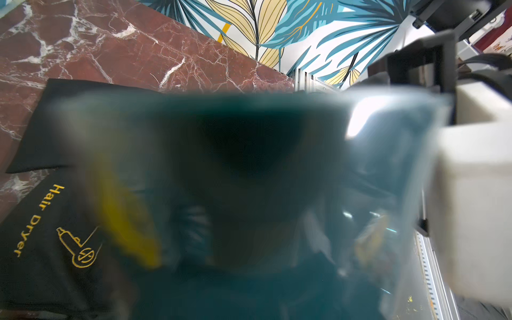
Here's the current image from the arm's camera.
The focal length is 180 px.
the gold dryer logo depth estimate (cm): 25
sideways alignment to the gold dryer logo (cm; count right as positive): -24
